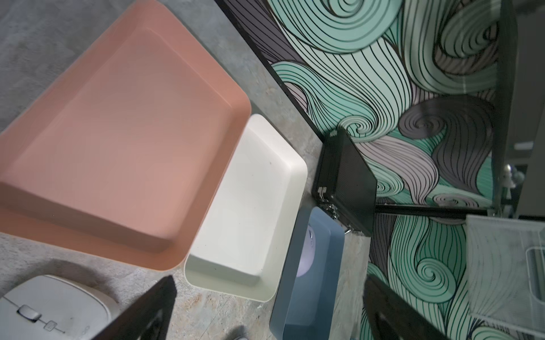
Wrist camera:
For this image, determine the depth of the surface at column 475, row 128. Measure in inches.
17.0 inches
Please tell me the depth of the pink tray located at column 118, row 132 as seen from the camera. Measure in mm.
231 millimeters
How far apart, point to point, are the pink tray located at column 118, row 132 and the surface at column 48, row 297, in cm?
16.5 centimeters
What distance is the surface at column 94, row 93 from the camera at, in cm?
21.8 centimeters
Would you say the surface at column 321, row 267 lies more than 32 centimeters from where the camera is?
yep
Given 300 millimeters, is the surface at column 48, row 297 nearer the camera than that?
yep
